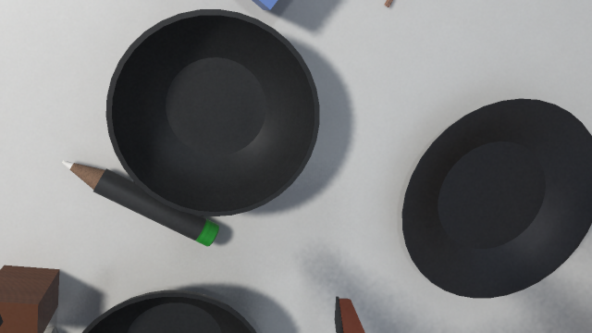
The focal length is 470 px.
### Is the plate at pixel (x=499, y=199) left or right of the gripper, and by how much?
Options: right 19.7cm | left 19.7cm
right 19.7cm

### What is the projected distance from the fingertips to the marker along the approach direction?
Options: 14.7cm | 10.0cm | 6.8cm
14.7cm

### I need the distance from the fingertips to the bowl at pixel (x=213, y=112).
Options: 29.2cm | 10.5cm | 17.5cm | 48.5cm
17.5cm

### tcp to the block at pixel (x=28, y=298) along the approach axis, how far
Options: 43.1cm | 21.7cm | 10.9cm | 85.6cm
10.9cm

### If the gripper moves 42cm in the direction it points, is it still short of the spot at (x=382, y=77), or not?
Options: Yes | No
No

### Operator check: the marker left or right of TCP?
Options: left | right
left

